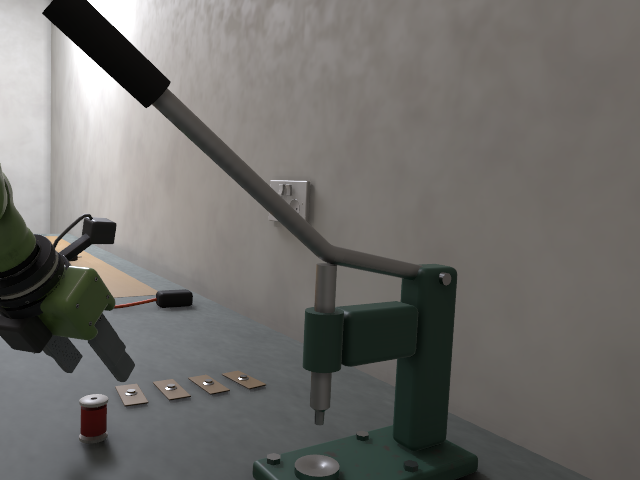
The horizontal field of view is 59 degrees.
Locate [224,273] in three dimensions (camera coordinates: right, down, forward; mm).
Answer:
(-239, 84, 1402)

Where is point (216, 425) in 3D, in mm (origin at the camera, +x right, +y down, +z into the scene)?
(-117, 209, 632)

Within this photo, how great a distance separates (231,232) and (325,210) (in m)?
0.41

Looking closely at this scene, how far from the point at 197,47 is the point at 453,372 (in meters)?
1.16

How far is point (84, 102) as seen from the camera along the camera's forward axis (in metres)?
2.73

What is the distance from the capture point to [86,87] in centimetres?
269.4

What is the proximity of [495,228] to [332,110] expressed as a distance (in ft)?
1.37

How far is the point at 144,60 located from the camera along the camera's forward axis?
37.3 cm

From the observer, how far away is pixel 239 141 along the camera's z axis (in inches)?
52.12

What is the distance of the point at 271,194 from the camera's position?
17.29 inches

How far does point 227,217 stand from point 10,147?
8.930 ft

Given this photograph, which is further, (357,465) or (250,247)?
(250,247)

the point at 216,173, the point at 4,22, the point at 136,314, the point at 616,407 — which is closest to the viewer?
the point at 616,407

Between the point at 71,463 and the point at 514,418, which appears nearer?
the point at 71,463

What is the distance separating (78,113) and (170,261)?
1535mm

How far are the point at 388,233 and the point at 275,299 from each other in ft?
1.28

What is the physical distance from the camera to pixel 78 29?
34.9cm

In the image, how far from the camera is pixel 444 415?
562 millimetres

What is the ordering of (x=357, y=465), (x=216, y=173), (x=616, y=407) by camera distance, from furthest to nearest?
(x=216, y=173) → (x=616, y=407) → (x=357, y=465)

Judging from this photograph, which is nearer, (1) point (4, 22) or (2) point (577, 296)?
(2) point (577, 296)

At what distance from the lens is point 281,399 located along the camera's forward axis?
719 mm

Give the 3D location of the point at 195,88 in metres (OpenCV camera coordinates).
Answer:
(-0.343, -0.418, 1.548)

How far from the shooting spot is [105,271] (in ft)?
5.45
